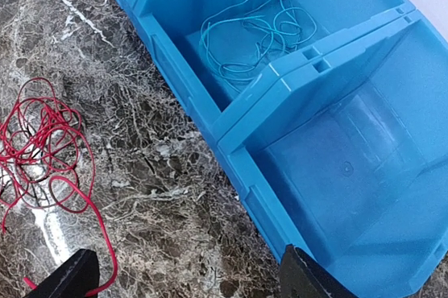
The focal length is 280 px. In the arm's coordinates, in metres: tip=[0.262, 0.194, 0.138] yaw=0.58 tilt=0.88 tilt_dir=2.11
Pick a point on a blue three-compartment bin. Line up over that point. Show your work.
Blue three-compartment bin: pixel (313, 78)
Spot straight below the gripper: (182, 255)
Error right in the image ~ 0.074 m
Error up in the image ~ 0.095 m
Image right, in the arm's axes = (cos(yaw), sin(yaw)) = (cos(0.58), sin(0.58)) = (0.836, 0.548)
Image up, in the arm's axes = (-sin(yaw), cos(yaw)) = (-0.548, 0.836)
Move = error right * image right + error up * image up = 0.074 * (0.836, 0.548) + 0.095 * (-0.548, 0.836) = (0.010, 0.120) m
New position = tip + move = (0.262, 0.194) + (0.010, 0.120) = (0.272, 0.314) m
Length of the move = sqrt(0.010**2 + 0.120**2) = 0.120 m
Lined up already (within 0.02 m)? 0.120 >= 0.02, so no
